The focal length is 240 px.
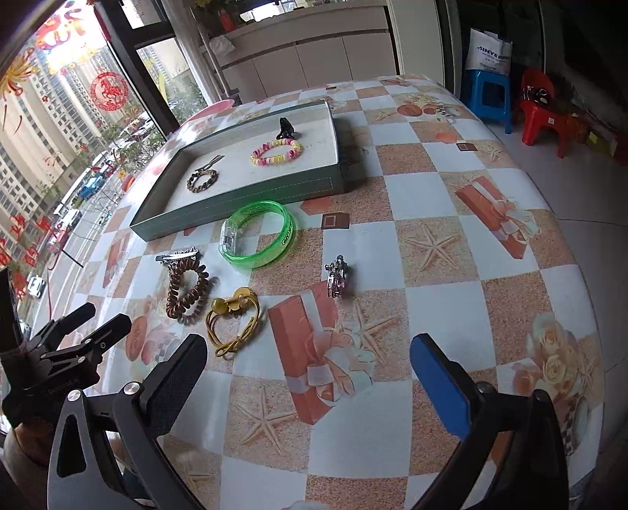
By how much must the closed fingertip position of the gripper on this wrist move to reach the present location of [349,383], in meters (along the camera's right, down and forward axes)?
(0.026, 0.038, 0.012)

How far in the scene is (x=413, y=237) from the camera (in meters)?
0.186

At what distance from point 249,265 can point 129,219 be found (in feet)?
1.056

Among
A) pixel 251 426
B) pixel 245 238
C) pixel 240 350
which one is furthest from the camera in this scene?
pixel 245 238

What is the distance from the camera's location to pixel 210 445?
0.135 m

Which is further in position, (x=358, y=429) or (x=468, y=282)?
(x=468, y=282)

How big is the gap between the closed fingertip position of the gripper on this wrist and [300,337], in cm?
4.1

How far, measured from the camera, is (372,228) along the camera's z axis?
0.202m

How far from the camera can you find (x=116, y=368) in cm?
19.3

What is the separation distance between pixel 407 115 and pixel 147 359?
470 mm

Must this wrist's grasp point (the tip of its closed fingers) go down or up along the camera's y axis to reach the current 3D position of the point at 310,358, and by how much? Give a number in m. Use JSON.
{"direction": "down", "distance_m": 0.025}

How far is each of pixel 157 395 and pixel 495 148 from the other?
1.267ft

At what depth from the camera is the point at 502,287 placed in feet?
0.456

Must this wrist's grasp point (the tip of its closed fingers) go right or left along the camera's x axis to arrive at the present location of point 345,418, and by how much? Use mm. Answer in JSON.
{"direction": "right", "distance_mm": 22}

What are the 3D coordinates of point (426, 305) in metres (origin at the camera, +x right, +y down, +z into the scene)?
(0.083, 0.026, 0.154)

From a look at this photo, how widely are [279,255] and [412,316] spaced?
12.2 centimetres

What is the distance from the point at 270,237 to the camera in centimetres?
22.9

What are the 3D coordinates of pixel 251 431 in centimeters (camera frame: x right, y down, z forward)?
(-3.9, 11.4, 13.7)

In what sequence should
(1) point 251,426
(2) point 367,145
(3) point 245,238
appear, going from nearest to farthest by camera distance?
(1) point 251,426
(3) point 245,238
(2) point 367,145

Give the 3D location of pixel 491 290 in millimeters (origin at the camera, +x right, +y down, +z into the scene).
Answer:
(138, 17, 142)

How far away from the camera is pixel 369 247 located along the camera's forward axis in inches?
7.58

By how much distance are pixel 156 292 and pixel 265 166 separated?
206 mm

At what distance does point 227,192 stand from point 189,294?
0.108m

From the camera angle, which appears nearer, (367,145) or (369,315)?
(369,315)

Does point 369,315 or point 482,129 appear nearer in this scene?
point 369,315

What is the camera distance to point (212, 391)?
15.9 cm

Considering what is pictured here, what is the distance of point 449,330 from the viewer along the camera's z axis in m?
0.140
